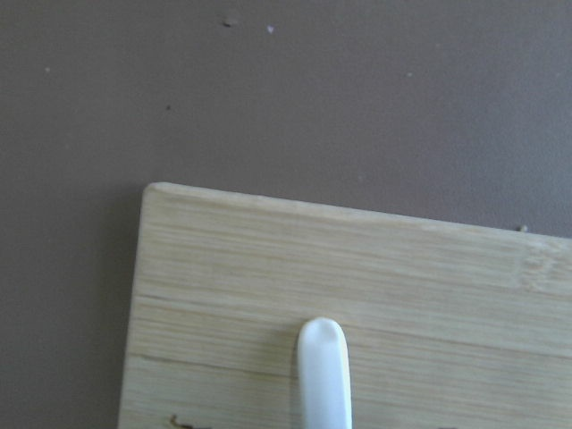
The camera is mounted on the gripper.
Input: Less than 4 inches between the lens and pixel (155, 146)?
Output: nope
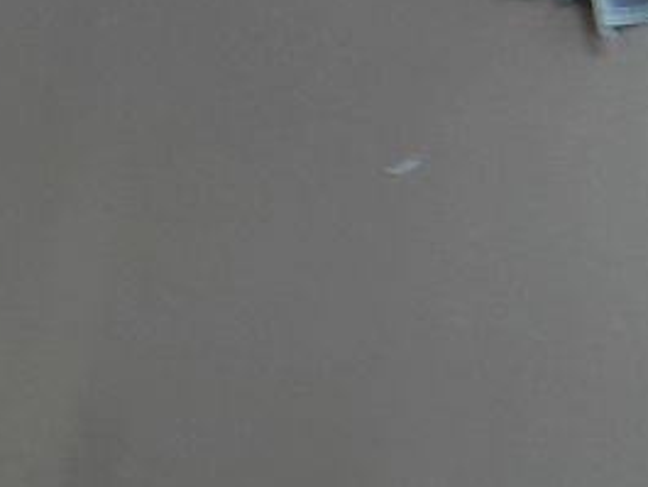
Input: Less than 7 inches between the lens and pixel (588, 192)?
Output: nope
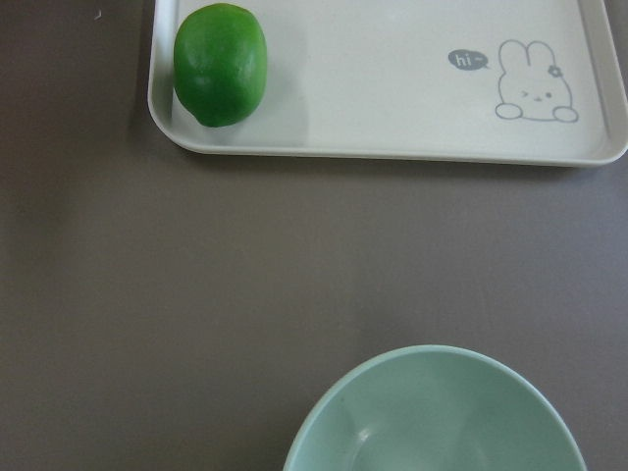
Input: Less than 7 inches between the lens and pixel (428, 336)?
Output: nope
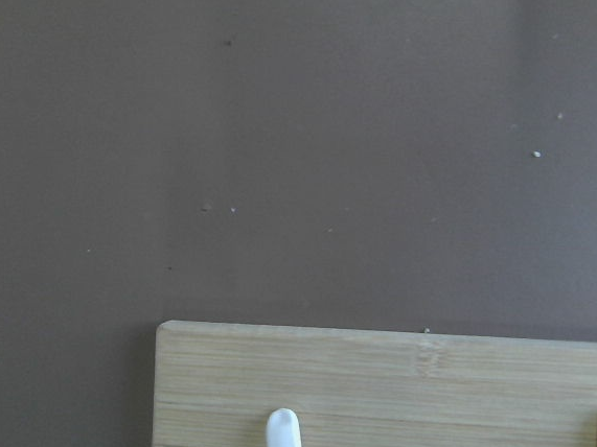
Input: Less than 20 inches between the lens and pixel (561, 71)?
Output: yep
